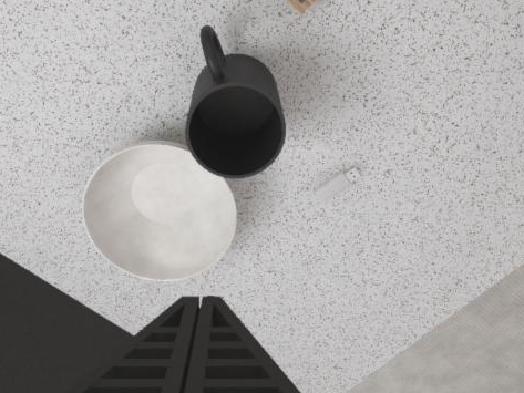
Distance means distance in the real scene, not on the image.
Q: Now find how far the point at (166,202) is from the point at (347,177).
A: Approx. 18.5 centimeters
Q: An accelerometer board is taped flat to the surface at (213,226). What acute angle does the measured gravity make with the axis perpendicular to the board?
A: Approx. 44 deg
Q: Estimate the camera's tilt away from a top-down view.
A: Approx. 27 deg
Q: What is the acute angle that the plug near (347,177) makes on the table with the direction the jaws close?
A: Approx. 37 deg
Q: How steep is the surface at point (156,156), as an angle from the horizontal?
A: Approx. 33 deg
